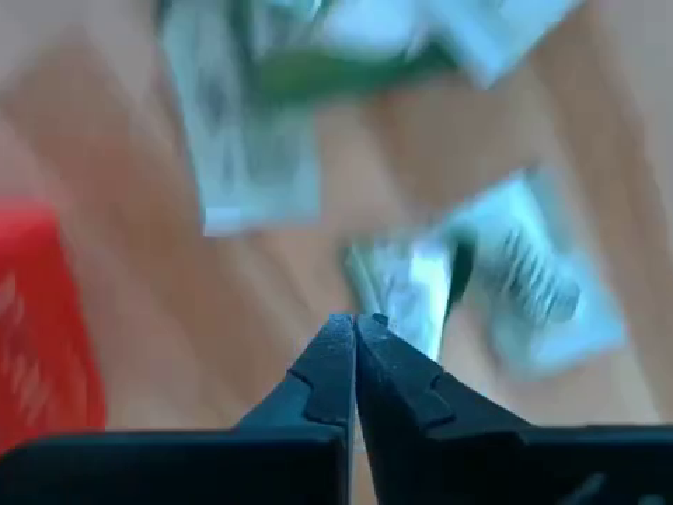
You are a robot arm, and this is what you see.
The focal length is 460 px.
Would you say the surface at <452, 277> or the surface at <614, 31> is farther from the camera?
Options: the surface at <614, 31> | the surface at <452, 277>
the surface at <452, 277>
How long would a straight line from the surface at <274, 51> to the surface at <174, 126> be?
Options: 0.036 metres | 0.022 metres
0.036 metres
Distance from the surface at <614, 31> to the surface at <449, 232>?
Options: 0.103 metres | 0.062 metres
0.062 metres
